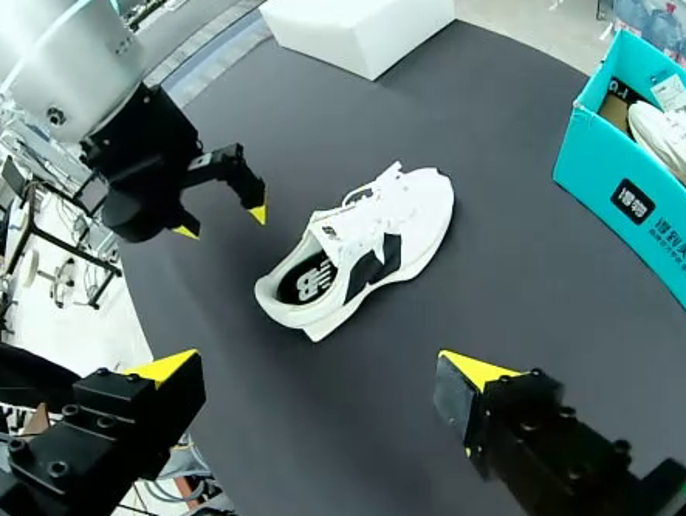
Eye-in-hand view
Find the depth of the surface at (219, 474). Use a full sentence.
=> Relative to the camera, the surface at (219, 474) sits at a depth of 397 millimetres.
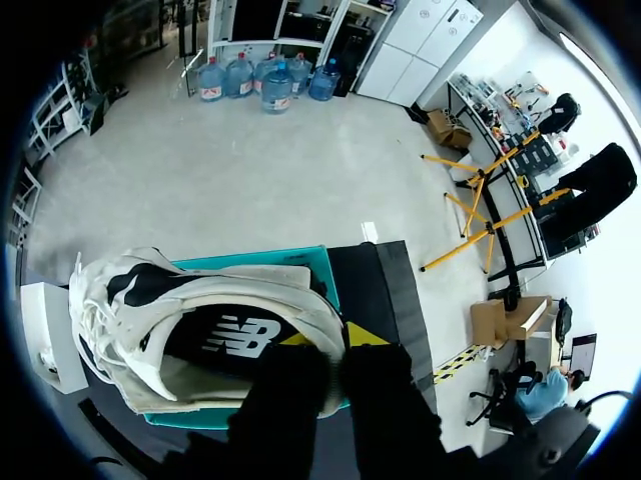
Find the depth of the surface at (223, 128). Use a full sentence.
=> Relative to the camera, the surface at (223, 128) sits at a depth of 1377 millimetres.
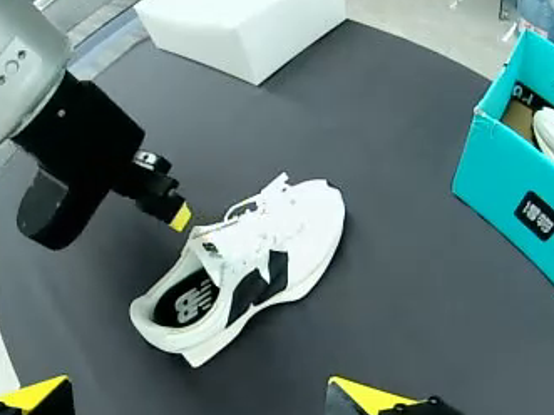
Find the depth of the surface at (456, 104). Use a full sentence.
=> Relative to the camera, the surface at (456, 104) sits at a depth of 546 millimetres.
